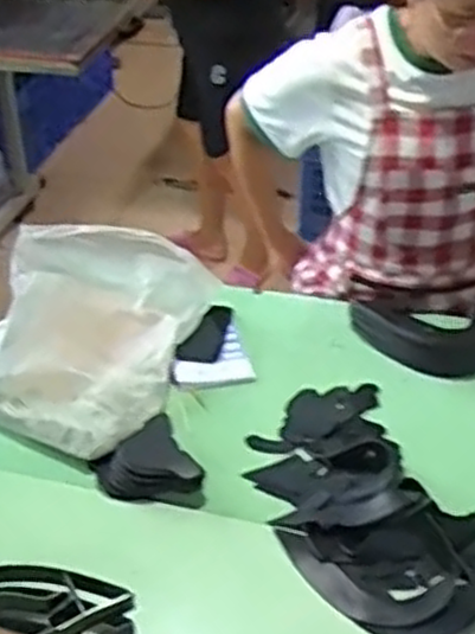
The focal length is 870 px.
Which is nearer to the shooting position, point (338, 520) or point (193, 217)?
point (338, 520)

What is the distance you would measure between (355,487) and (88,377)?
0.389 metres

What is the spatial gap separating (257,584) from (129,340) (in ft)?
1.558

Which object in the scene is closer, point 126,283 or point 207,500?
point 207,500

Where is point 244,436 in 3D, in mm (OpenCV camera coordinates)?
(10, 167, 1209)

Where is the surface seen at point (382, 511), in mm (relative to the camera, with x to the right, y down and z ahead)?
(176, 237, 1060)

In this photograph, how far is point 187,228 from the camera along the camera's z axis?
2.819m

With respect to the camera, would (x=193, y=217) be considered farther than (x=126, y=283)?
Yes

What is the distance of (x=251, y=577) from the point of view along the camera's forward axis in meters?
0.953

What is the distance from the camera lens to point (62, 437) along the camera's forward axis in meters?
1.132

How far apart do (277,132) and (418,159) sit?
23.2cm

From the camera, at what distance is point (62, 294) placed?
1238 mm

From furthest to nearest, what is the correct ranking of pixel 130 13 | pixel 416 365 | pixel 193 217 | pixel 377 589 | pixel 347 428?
pixel 193 217
pixel 130 13
pixel 416 365
pixel 347 428
pixel 377 589

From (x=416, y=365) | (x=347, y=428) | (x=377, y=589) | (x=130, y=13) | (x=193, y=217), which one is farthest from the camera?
(x=193, y=217)

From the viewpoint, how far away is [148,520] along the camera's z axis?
3.442 ft

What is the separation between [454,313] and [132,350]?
511mm

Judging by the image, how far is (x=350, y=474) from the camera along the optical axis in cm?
114.9

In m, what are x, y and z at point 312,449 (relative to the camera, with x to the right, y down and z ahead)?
(0.102, 0.182, 1.190)

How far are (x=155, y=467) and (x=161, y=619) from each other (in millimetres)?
214

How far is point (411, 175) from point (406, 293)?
0.195 m

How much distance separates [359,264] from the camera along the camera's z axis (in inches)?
57.24

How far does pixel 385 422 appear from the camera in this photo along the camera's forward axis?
4.120 ft

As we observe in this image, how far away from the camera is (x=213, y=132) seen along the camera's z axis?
2.518 meters
